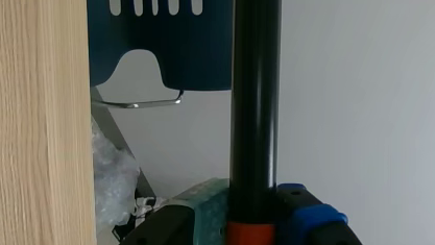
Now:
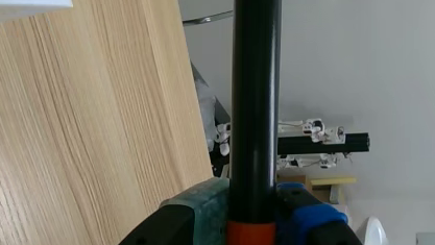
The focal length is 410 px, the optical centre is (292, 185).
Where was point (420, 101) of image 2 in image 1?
[341, 204]
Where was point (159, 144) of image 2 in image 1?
out of view
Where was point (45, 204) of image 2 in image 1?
out of view
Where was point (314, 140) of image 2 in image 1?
hidden
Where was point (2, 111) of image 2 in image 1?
out of view
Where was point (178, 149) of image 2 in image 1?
out of view
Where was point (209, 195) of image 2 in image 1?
on the gripper
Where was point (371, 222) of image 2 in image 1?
out of view
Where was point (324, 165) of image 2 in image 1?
out of view
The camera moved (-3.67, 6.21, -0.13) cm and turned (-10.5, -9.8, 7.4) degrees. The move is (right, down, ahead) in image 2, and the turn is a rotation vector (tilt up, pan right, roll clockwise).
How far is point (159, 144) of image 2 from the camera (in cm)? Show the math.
In image 1: out of view, so can't triangulate
Depth ~ 47.8 cm
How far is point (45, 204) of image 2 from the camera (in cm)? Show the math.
In image 1: out of view, so can't triangulate
Depth ~ 33.7 cm
